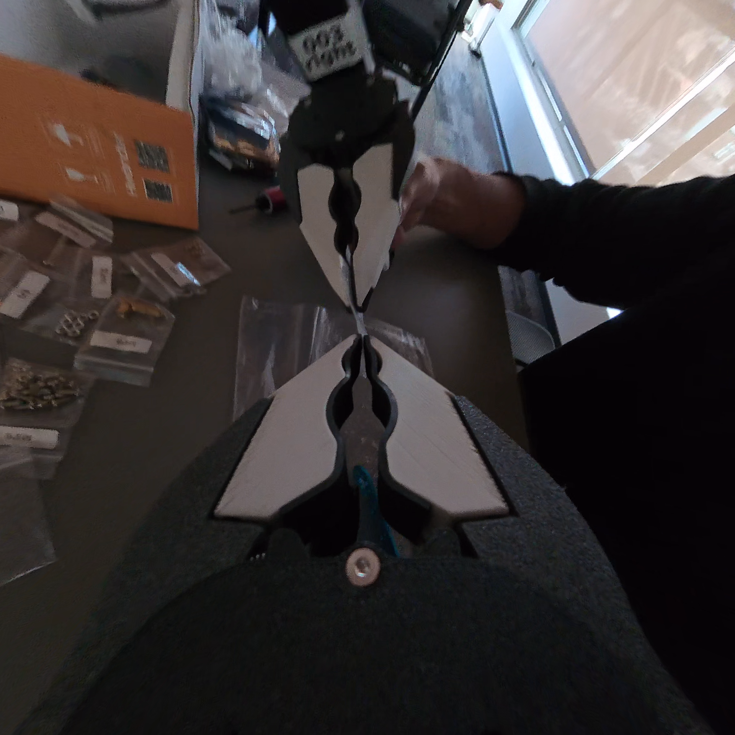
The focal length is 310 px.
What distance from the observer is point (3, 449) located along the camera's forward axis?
0.498 feet

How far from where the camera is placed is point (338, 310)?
0.281 m

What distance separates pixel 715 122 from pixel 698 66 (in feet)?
1.276

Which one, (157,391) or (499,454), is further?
(157,391)

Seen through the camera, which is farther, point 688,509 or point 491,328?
point 491,328

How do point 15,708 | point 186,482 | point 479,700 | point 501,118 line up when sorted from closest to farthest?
point 479,700
point 186,482
point 15,708
point 501,118

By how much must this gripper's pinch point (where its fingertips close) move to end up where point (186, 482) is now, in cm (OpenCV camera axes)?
(-4.1, 4.0, -8.3)

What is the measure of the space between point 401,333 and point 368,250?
0.138m

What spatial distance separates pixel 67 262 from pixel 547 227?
46.2 cm

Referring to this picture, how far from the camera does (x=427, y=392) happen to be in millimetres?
97

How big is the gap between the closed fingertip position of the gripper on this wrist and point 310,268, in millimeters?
166

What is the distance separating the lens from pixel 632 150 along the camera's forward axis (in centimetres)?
175.8

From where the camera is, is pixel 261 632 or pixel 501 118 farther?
pixel 501 118

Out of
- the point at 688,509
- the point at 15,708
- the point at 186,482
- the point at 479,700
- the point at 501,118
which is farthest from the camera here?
the point at 501,118

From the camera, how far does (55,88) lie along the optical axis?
0.521 feet

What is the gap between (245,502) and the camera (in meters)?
0.066

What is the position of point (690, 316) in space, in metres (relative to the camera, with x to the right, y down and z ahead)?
(0.283, -0.045, 0.270)

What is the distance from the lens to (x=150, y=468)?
6.94 inches

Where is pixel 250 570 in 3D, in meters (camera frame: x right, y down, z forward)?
(-0.019, 0.034, 0.051)

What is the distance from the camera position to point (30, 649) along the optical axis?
5.23 inches

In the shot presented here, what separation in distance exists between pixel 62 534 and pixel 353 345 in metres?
0.172

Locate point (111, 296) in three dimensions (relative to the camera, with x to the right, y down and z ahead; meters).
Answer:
(-0.169, -0.047, 0.204)

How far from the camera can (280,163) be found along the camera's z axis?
203 millimetres

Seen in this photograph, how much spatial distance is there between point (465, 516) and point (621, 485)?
297 millimetres

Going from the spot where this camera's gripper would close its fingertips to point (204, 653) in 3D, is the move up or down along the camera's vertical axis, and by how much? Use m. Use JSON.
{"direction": "down", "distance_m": 0.054}

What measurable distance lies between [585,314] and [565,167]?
1239 millimetres

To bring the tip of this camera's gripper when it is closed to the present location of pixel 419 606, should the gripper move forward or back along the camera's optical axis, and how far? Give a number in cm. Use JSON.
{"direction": "back", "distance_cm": 10.6}
